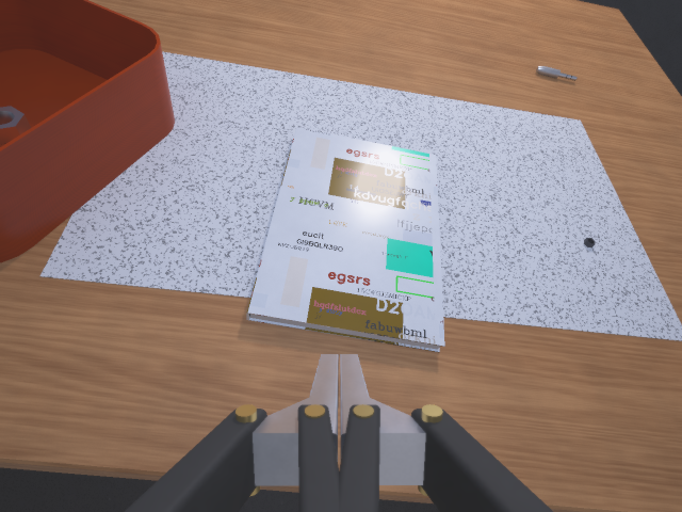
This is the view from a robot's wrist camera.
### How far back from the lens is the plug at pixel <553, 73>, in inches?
Looks like 25.8 in.

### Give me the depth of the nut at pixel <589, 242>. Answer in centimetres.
It's roughly 46.0 cm from the lens.

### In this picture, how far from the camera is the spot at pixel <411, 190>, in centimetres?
Roughly 44.4 cm.

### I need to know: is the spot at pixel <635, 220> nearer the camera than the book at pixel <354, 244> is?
No

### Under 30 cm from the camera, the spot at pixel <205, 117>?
No

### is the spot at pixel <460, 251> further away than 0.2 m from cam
Yes

